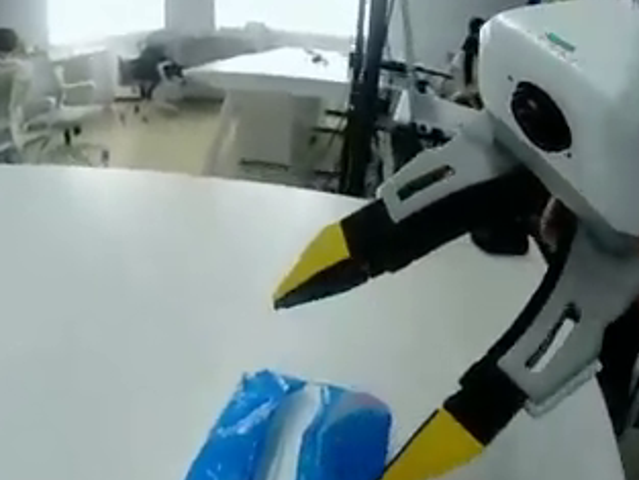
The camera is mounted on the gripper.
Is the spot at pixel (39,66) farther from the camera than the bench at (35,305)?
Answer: Yes.
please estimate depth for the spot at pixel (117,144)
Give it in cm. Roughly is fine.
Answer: 312cm, roughly.
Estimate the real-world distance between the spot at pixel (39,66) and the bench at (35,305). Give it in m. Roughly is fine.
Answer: About 2.80m, straight-line.
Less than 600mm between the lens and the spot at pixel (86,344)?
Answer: Yes.
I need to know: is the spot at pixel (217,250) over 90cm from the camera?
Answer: No.
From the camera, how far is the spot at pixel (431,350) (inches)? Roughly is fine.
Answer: I'd estimate 15in.
